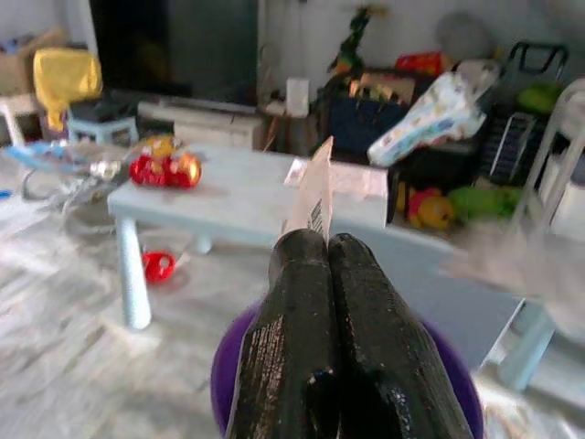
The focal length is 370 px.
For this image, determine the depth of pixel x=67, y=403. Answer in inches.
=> About 38.3 in
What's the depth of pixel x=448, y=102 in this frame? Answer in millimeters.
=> About 1343 mm
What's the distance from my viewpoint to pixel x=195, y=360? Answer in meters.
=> About 1.112 m
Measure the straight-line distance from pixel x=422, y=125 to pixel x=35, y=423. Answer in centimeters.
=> About 147.3 cm
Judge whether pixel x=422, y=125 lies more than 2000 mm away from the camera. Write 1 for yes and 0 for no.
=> 0
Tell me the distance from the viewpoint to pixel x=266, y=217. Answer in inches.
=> About 36.8 in
